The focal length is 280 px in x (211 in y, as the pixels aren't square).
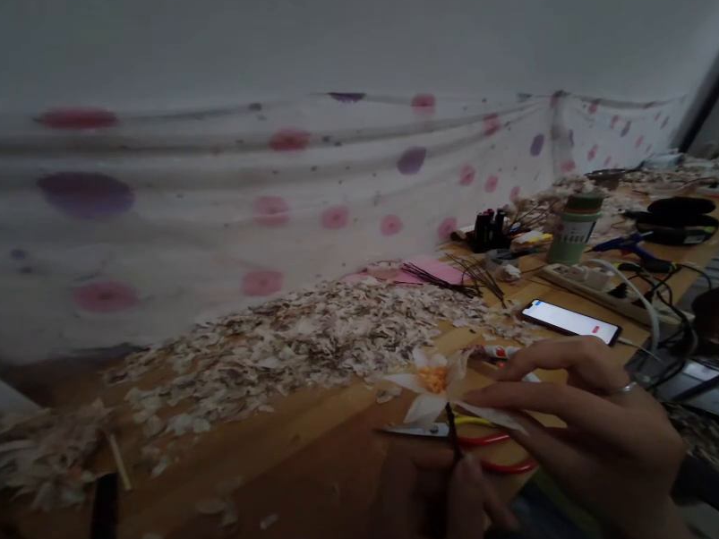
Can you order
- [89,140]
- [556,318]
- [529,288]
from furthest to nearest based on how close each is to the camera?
[529,288], [556,318], [89,140]

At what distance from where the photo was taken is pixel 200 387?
469mm

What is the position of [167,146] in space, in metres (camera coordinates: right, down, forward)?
(-0.282, -0.240, 0.463)

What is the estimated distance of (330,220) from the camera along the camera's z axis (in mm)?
670

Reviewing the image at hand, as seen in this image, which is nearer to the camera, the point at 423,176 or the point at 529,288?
the point at 529,288

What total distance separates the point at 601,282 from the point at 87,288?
0.947m

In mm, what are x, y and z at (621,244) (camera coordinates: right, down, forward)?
(676, -87, 677)

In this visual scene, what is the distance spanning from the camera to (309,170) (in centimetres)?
57.8

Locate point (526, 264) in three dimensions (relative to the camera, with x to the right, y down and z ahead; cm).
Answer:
(45.1, -1.6, 72.6)

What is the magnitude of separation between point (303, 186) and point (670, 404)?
1248 mm

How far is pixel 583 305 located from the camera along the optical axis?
51.8cm

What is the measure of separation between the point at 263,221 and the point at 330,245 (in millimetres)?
169

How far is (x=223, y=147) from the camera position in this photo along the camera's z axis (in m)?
0.494

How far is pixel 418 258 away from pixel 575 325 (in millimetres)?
441

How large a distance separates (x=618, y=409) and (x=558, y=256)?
2.339 ft

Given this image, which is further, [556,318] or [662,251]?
[662,251]

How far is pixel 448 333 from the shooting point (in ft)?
1.674

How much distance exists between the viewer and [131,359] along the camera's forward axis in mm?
563

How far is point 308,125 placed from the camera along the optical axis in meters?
0.542

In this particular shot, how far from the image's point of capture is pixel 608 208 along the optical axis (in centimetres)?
104.5

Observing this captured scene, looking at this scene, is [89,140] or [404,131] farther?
[404,131]

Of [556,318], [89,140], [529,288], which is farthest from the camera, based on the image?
[529,288]

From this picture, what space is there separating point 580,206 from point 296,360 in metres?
0.744
